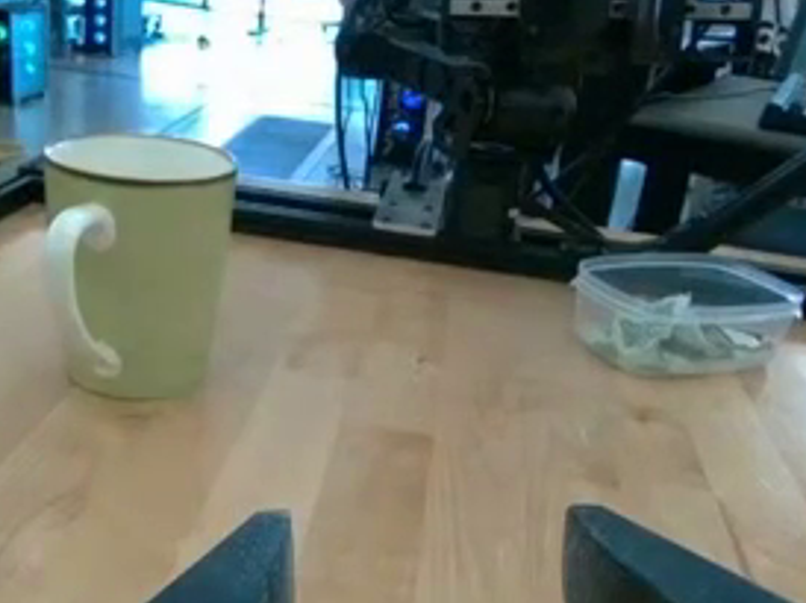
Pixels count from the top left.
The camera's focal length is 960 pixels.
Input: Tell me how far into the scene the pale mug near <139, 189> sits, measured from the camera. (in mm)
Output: 434 millimeters
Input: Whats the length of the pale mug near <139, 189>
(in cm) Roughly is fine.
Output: 14 centimeters
